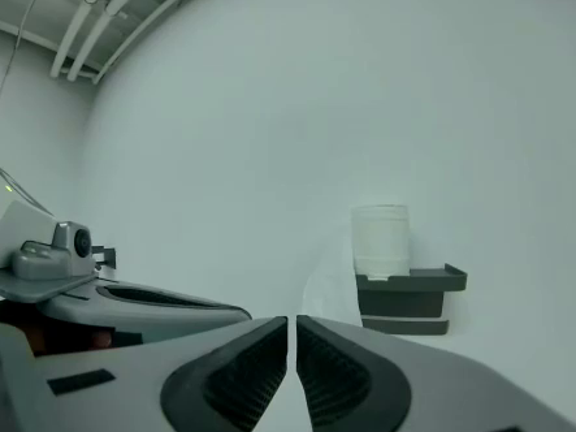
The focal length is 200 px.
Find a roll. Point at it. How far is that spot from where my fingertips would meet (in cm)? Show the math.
Where the fingertips would meet: pixel (275, 313), depth ≈ 10.7 cm
Roll: pixel (380, 242), depth ≈ 24.9 cm
Ahead = object depth - fingertip depth = 24.9 - 10.7 = 14.2 cm
Right of the fingertips ≈ 13.2 cm
Down from the fingertips ≈ -2.4 cm
Straight-line distance = sqrt(ahead^2 + right^2 + down^2) = sqrt(14.2^2 + 13.2^2 + (-2.4)^2) = 19.5 cm
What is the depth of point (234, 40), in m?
0.515
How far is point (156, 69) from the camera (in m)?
0.724
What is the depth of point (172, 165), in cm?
56.9
